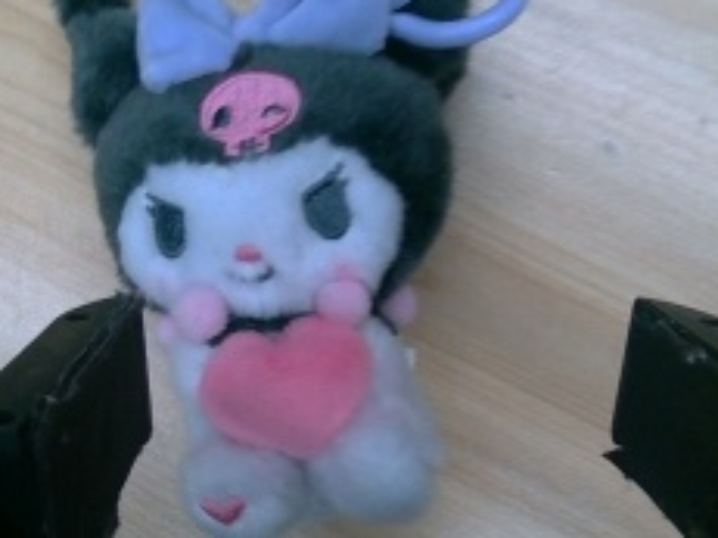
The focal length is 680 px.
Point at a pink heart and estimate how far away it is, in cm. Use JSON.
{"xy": [287, 380], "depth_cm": 11.9}
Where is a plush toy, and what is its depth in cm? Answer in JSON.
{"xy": [259, 116], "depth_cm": 12.4}
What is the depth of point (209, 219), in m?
0.124
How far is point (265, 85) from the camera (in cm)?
12.5
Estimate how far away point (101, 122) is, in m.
0.143
